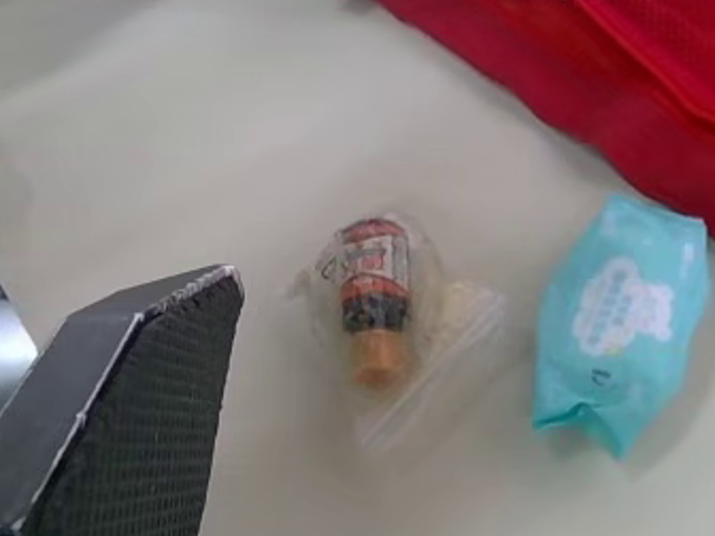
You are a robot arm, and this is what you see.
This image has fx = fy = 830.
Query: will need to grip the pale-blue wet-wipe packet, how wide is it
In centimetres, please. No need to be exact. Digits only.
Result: 5
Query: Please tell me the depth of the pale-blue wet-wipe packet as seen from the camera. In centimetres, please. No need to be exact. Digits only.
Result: 29
